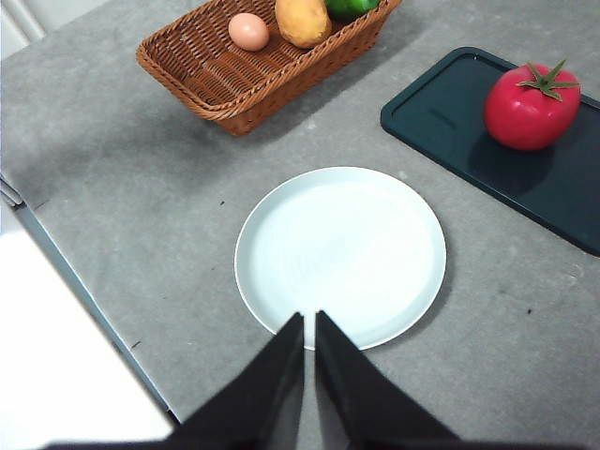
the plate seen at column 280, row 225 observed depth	41 cm
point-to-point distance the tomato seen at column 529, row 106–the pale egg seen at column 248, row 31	34 cm
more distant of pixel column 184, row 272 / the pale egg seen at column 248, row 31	the pale egg seen at column 248, row 31
